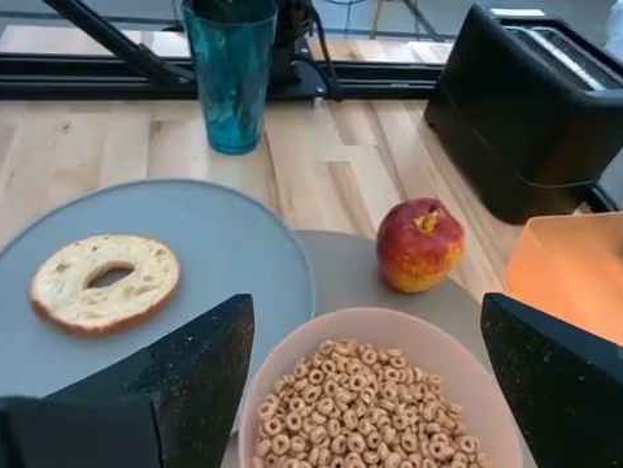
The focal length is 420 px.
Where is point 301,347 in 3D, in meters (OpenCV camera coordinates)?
(-0.006, 0.081, 0.299)

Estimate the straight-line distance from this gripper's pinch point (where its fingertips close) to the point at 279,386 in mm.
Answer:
201

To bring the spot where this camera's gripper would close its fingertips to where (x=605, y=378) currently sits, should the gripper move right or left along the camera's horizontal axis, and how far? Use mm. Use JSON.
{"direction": "right", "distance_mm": 30}

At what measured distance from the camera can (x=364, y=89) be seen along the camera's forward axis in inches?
23.64

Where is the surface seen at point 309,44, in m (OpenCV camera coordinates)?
(-0.002, -0.284, 0.635)

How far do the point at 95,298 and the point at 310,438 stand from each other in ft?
0.650

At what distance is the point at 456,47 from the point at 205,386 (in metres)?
0.542

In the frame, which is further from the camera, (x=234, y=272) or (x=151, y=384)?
(x=234, y=272)

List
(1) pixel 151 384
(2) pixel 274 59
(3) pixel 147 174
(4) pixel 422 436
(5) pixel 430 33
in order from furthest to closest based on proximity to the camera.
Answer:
(5) pixel 430 33 > (2) pixel 274 59 > (3) pixel 147 174 > (4) pixel 422 436 > (1) pixel 151 384

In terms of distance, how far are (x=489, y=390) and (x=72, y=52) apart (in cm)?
63.7

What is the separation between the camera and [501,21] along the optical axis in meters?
0.463

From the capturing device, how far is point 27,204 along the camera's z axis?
415 mm

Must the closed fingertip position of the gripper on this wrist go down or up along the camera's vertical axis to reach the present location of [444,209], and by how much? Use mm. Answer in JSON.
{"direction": "up", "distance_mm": 40}

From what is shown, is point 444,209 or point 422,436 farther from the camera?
point 444,209

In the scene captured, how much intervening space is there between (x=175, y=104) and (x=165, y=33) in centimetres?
18.9

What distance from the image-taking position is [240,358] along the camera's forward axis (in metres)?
0.094

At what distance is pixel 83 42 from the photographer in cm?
60.1

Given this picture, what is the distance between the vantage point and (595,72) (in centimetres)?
41.1

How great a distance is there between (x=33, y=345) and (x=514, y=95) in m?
0.488

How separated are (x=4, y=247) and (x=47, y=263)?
0.045 meters

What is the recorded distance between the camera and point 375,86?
605 mm

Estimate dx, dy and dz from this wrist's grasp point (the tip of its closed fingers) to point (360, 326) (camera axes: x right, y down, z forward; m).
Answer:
(0.020, 0.050, 0.203)

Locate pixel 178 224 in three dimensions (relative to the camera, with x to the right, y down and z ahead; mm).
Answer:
(-127, -9, 411)

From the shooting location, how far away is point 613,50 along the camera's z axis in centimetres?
220.4

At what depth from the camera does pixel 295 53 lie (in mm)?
557

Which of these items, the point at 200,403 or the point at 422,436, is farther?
the point at 422,436

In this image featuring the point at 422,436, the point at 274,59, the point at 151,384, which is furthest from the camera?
the point at 274,59
